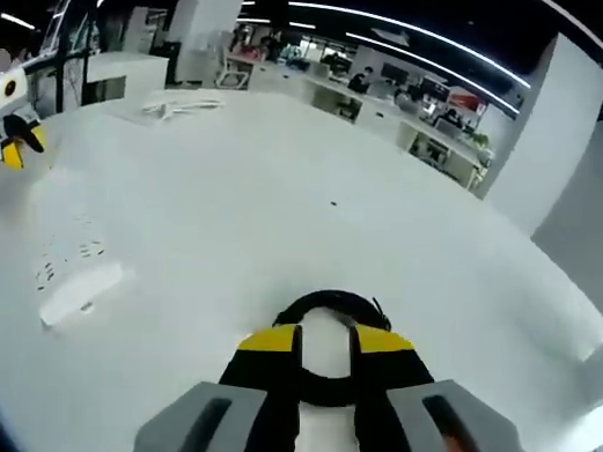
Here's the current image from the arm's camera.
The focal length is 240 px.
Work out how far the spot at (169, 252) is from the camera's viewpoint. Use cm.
21.0 centimeters
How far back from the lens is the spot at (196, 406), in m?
0.050 meters
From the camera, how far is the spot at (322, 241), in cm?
29.6 centimeters
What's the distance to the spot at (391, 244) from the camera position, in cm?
33.5 centimeters
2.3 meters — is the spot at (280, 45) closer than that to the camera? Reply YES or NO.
NO
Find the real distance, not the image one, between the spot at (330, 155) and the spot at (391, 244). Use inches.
11.6 inches
